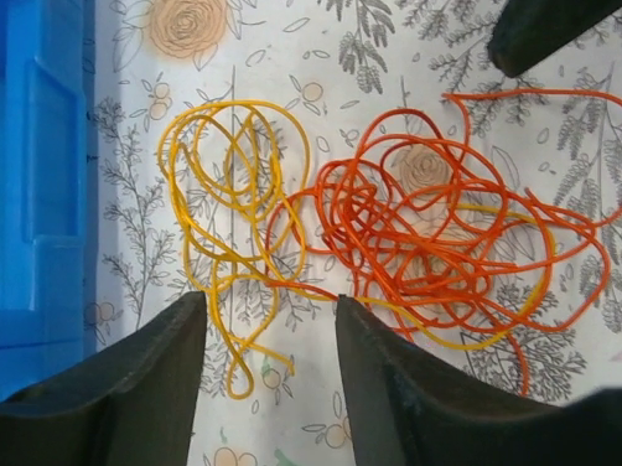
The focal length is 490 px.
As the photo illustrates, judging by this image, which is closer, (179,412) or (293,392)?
(179,412)

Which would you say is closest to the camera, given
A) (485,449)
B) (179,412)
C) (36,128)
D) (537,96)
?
(485,449)

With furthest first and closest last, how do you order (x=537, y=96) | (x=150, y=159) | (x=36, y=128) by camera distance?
(x=150, y=159)
(x=537, y=96)
(x=36, y=128)

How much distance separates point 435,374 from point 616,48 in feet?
0.635

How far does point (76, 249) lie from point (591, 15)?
0.192 meters

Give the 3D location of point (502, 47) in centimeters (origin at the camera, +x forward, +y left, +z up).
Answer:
(9.8, -3.7, 3.6)

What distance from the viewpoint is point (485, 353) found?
20.3cm

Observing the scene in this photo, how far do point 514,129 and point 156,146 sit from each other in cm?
16.4

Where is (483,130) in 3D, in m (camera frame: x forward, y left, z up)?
(0.215, -0.074, 0.044)

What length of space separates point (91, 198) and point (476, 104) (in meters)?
0.187

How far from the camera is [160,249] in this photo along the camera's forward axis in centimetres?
22.8

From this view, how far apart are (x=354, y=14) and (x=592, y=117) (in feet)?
0.368

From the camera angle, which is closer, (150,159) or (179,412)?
(179,412)

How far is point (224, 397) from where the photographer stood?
215 mm

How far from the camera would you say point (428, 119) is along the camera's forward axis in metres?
0.213

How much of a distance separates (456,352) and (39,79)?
205mm

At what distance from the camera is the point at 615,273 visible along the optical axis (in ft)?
0.660

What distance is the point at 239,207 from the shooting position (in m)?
0.223

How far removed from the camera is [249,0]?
9.40 inches

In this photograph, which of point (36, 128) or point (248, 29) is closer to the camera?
point (36, 128)

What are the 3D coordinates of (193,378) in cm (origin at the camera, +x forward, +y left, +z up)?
(12.7, 3.1, -3.9)

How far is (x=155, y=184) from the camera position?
0.763ft

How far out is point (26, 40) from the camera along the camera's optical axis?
0.622 feet
